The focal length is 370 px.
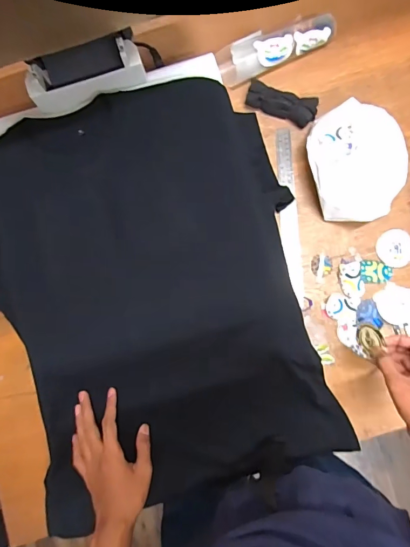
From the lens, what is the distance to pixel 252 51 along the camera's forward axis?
2.111 feet

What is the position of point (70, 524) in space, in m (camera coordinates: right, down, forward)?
(-0.226, 0.421, 0.617)

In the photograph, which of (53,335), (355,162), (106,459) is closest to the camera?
(106,459)

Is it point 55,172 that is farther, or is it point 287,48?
point 287,48

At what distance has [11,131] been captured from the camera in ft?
1.92

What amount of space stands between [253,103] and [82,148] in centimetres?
31.2

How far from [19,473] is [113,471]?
24.2cm

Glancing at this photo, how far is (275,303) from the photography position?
0.59 metres

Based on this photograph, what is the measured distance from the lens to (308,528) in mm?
379

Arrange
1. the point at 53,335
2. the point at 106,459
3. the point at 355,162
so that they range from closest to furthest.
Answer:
the point at 106,459
the point at 53,335
the point at 355,162

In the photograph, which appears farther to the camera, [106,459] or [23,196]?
[23,196]

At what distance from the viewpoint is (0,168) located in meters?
0.59

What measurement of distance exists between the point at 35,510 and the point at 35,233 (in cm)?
46.8

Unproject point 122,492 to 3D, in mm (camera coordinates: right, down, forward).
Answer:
(-111, 297, 497)

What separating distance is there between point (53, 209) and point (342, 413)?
576 mm

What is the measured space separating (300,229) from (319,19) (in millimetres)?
371

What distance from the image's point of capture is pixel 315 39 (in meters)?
0.65

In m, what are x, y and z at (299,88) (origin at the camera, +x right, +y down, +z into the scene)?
(0.178, -0.351, 0.695)

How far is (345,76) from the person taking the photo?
676 mm

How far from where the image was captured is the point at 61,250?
1.864 feet

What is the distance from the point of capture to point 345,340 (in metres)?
0.63

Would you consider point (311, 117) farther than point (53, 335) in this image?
Yes

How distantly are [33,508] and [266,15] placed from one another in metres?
1.00
